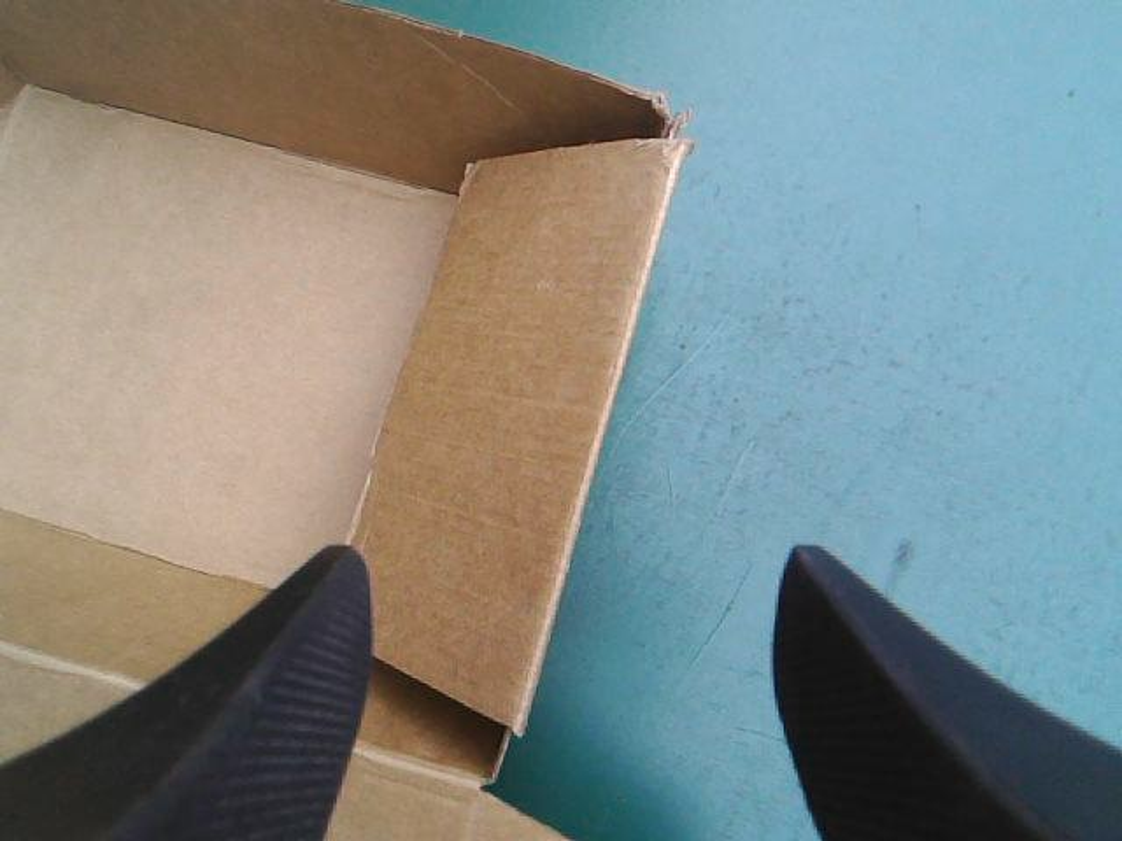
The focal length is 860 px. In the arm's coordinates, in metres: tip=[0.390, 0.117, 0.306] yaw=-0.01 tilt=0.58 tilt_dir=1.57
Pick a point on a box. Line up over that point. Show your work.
Box: at (328, 246)
Spot straight below the gripper: (562, 592)
Offset right in the picture: about -0.100 m
Offset up in the picture: about 0.138 m
Picture right, in the arm's axes = (cos(yaw), sin(yaw)) = (cos(-0.01), sin(-0.01)) = (1.000, -0.010)
Picture up, in the arm's axes = (-sin(yaw), cos(yaw)) = (0.010, 1.000)
Move = offset right * picture right + offset up * picture up = -0.100 * (1.000, -0.010) + 0.138 * (0.010, 1.000) = (-0.099, 0.139) m
Goal = tip + move = (0.390, 0.117) + (-0.099, 0.139) = (0.291, 0.256) m
Distance to move = sqrt((-0.099)^2 + 0.139^2) = 0.171 m
Lined up already (within 0.02 m)? 0.171 >= 0.02, so no
